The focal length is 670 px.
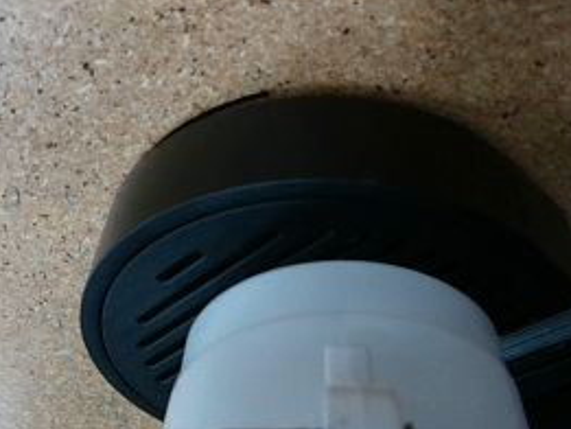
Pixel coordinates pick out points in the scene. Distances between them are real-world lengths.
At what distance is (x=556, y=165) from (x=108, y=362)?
0.120 metres

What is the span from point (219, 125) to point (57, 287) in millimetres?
89

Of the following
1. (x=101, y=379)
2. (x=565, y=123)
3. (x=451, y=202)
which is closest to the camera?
(x=451, y=202)

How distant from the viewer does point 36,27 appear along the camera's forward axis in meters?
0.139

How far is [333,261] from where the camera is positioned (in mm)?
135

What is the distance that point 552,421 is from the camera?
0.170m

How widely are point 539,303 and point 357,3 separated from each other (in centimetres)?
7.5

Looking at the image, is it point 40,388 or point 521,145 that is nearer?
point 521,145

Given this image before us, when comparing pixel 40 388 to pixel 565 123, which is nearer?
pixel 565 123

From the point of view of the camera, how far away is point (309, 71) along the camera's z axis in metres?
0.143

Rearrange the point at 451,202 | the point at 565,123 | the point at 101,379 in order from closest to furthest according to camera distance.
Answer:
the point at 451,202 < the point at 565,123 < the point at 101,379

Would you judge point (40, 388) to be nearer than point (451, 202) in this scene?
No

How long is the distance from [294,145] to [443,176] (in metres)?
0.030

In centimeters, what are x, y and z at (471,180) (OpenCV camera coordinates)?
(3.7, -0.7, 13.4)

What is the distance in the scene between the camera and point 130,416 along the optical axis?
259 mm

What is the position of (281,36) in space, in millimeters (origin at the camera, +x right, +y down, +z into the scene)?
(-1, -37, 137)

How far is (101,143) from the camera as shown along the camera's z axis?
0.527 ft

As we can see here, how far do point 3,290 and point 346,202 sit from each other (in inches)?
4.98

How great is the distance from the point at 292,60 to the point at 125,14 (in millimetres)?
35

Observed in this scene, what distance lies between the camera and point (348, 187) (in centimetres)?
12.5

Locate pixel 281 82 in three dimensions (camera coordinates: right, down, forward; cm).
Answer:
(-0.1, -2.9, 14.5)

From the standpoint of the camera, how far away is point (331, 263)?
0.135m

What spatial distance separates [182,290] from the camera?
150 millimetres
